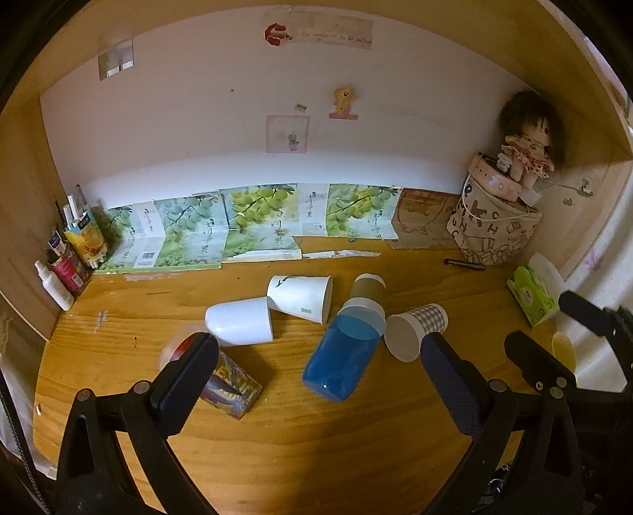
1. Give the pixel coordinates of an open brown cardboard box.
I can't find the open brown cardboard box in this picture.
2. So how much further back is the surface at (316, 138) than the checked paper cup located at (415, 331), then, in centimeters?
9.5cm
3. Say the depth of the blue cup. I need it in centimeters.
27.6cm
